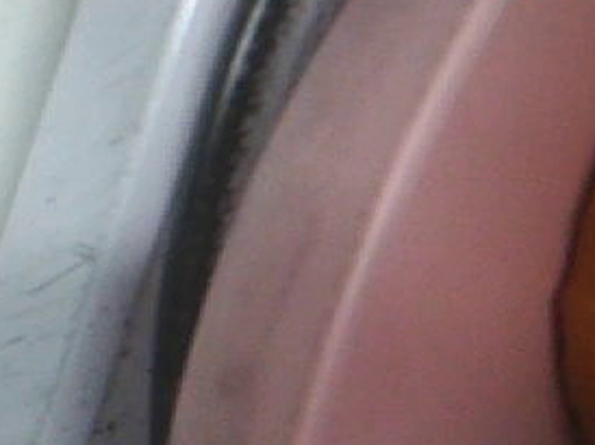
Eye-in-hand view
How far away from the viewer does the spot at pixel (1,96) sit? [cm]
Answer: 17.8cm
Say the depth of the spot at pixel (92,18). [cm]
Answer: 15.5cm
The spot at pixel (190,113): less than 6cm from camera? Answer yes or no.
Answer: no
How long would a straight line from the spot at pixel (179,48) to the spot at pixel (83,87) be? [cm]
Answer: 1.9cm
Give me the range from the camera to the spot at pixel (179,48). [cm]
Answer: 14.0cm
